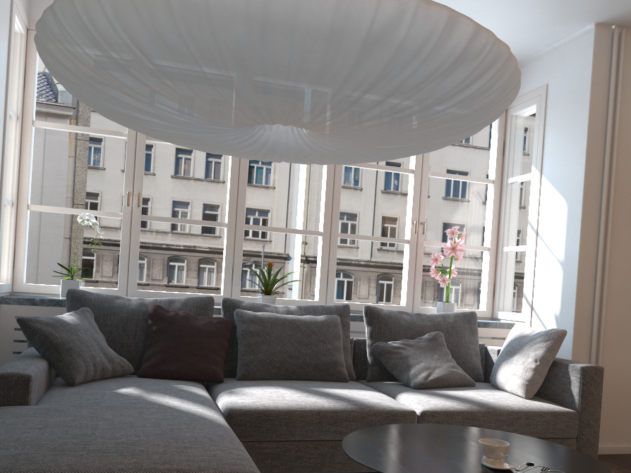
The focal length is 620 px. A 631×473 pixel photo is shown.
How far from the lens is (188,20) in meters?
1.43

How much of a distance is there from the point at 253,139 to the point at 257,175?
187 feet

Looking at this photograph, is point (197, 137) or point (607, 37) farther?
point (607, 37)

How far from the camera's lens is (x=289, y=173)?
58.5 m

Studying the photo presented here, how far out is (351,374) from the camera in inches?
148

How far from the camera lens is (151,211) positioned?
5891cm

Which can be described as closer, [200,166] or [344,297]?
[344,297]

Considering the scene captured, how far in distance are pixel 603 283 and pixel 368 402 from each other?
1981 mm

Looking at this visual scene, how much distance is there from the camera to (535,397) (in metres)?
3.51

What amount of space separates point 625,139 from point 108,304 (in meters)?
3.42

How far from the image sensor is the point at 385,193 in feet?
180

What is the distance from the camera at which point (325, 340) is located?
3.63 metres

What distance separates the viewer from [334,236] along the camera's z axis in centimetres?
455

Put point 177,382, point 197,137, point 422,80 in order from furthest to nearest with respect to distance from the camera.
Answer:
1. point 177,382
2. point 197,137
3. point 422,80

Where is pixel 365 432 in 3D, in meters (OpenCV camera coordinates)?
(0.18, 0.70, 2.18)

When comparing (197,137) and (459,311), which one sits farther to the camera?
(459,311)

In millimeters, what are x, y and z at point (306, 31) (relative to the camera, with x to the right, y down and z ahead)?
(-19, -448, 1418)

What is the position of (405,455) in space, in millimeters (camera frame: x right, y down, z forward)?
(281, 684, 1892)

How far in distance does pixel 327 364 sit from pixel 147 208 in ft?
189

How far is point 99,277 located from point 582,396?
59.0 meters

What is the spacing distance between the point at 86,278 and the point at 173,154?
14105 millimetres

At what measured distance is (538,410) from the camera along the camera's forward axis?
3231mm

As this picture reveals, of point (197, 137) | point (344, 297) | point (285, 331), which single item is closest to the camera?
point (197, 137)
